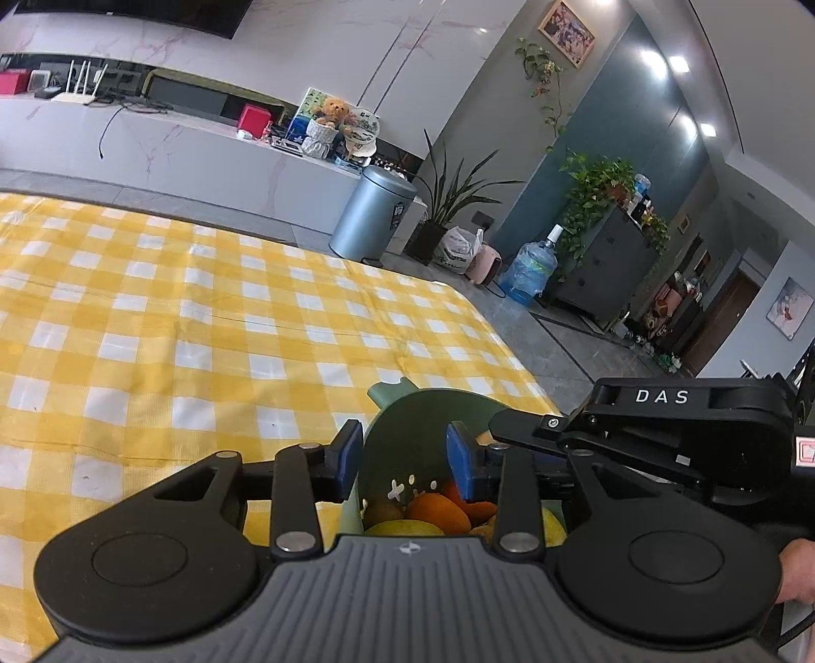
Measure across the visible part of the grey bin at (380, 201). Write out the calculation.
Actual size ≈ 24.1 cm
Opposite edges: (346, 205), (396, 229)
Size in the image = √((396 - 346)² + (229 - 205)²) = 55 px
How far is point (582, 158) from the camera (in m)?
2.189
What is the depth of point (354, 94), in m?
1.555
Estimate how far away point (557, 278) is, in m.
2.660
